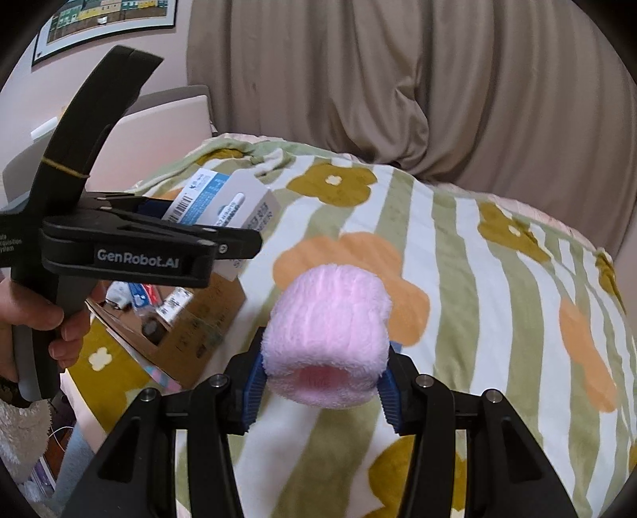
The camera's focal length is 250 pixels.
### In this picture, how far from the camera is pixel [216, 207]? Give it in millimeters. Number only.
157

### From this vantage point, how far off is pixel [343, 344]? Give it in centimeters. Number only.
8.7

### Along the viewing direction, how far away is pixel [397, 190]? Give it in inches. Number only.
25.6

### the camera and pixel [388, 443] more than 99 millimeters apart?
yes

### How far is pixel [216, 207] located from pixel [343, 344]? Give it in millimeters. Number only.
129

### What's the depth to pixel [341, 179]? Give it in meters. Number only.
0.691

